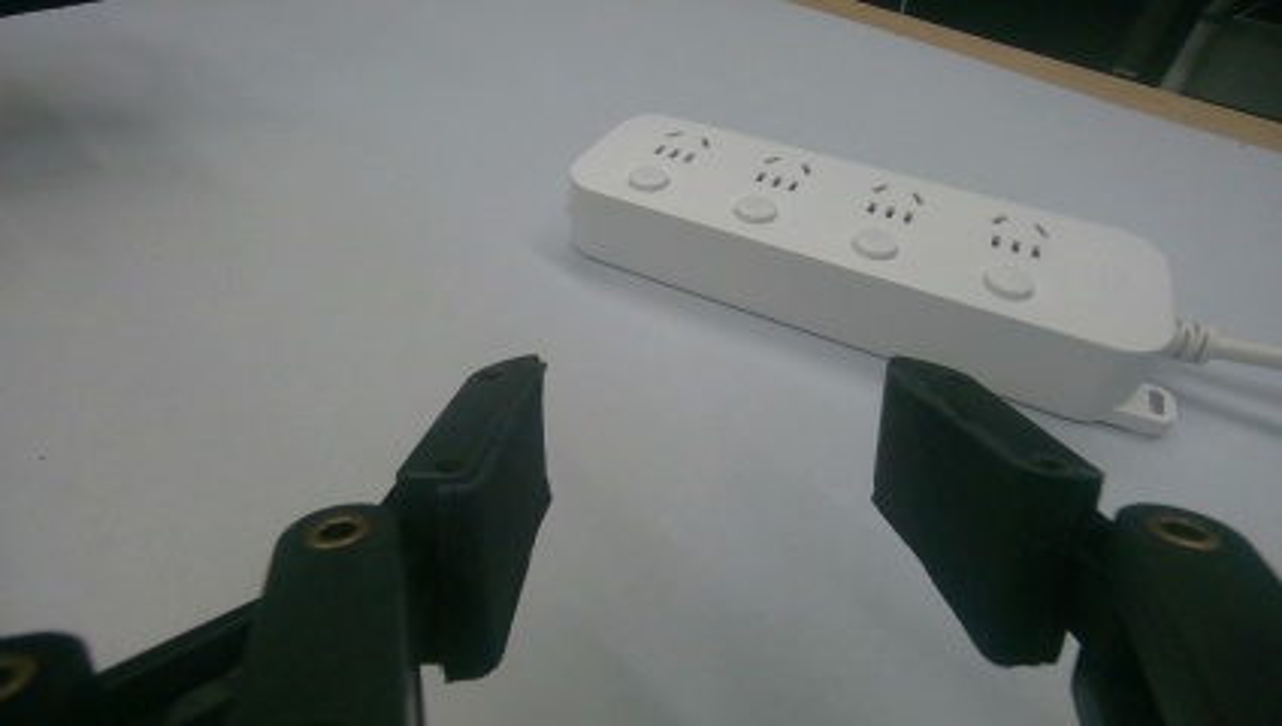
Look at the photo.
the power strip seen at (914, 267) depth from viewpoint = 20.7 cm
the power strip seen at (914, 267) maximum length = 19.1 cm
